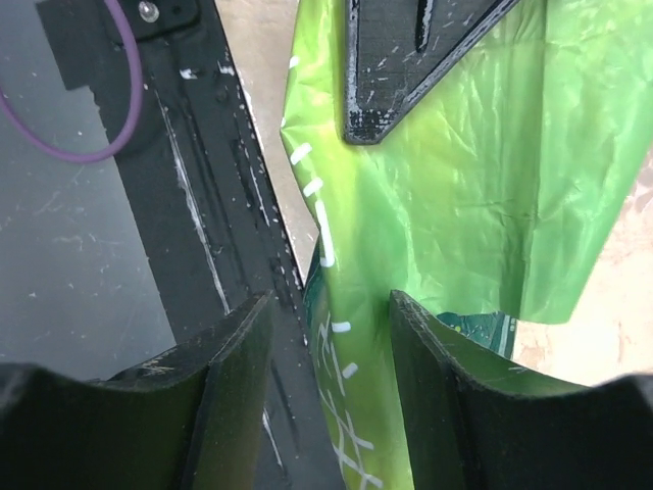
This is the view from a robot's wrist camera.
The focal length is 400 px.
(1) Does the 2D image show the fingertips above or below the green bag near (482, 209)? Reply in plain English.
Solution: In the 2D image, the fingertips are below the green bag near (482, 209).
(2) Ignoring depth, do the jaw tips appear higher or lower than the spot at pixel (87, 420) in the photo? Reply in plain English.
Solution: In the photo, the jaw tips appear higher than the spot at pixel (87, 420).
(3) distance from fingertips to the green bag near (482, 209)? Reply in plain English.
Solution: Distance from the fingertips to the green bag near (482, 209): 6.4 centimeters.
